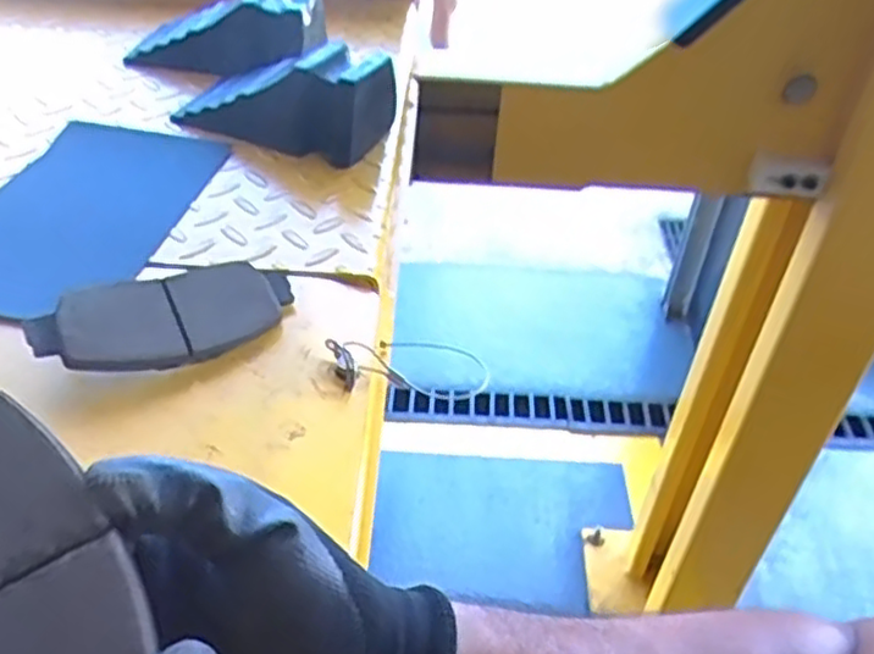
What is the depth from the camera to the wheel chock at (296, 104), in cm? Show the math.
Edges: (202, 93), (382, 139)
Physical span across the view ≈ 14.9 cm
Span in pixels = sqrt((382 - 202)^2 + (139 - 93)^2) = 186 px
Focal length ≈ 800 px
Depth = focal length * physical span / span in pixels = 800 * 14.9 / 186 = 64.1 cm
